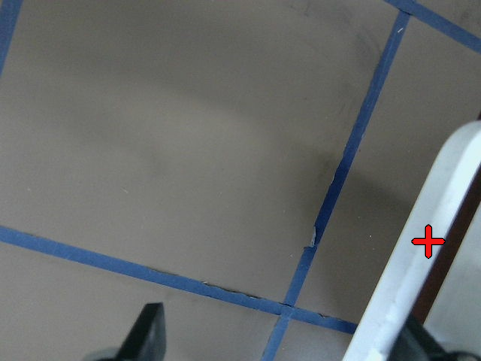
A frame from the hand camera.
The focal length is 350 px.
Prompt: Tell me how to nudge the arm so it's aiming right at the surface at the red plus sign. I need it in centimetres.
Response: Right by 5.3 centimetres; up by 4.2 centimetres.

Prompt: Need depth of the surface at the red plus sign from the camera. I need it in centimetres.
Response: 12.0 centimetres.

